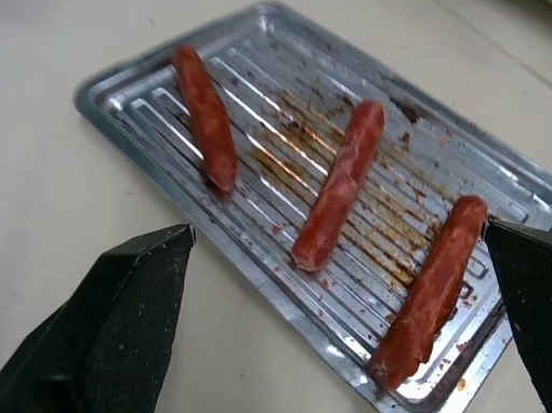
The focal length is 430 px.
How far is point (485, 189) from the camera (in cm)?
22.1
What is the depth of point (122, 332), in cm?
6.6
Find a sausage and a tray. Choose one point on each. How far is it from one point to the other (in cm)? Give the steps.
Sausage: at (319, 234), depth: about 18.4 cm
Tray: at (290, 81), depth: about 25.3 cm
Offset in the image plane: about 8.7 cm
Depth offset = 25.3 - 18.4 = 6.9 cm
Straight-line distance = sqrt(offset in the image plane^2 + depth offset^2) = sqrt(8.7^2 + 6.9^2) = 11.1 cm
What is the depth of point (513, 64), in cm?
29.5
